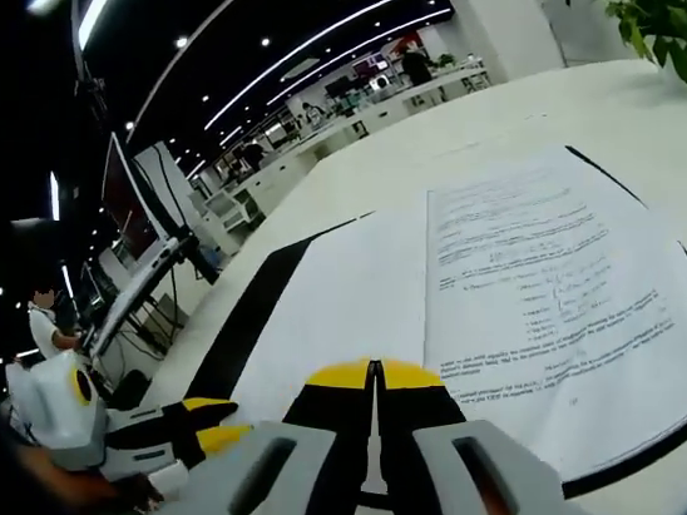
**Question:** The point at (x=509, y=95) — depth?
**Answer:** 506 millimetres

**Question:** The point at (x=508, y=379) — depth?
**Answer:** 99 millimetres

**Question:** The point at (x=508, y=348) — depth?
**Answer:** 111 millimetres

